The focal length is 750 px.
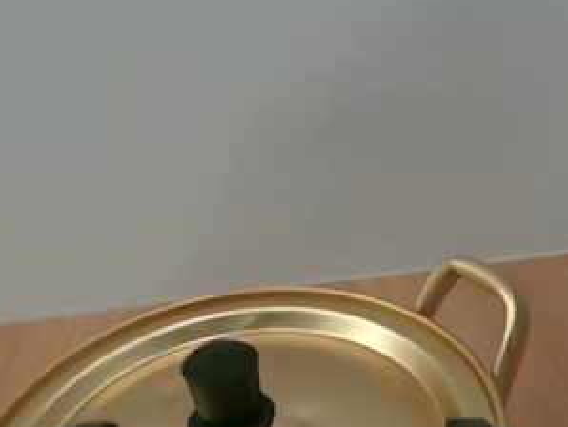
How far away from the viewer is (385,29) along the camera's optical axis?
38.4 cm

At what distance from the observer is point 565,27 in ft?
1.278

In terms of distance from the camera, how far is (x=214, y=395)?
21.9 centimetres

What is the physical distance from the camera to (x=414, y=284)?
42.9cm

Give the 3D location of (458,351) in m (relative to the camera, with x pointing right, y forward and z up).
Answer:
(0.062, 0.257, -0.049)

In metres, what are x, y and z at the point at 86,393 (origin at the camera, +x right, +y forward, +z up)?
(-0.070, 0.272, -0.065)

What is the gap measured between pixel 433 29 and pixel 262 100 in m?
0.096

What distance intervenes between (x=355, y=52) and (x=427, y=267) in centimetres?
14.0

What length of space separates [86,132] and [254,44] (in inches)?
3.86

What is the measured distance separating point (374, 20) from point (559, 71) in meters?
0.108

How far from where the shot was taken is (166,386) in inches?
10.46

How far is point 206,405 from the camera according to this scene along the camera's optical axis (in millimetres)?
223

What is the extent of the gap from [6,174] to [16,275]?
6.1 centimetres

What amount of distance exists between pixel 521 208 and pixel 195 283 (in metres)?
0.199

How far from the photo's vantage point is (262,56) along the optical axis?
38.7 centimetres

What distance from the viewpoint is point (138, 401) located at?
26.1cm

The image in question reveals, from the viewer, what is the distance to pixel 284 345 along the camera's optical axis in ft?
0.925

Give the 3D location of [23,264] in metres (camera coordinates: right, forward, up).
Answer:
(-0.144, 0.430, -0.029)
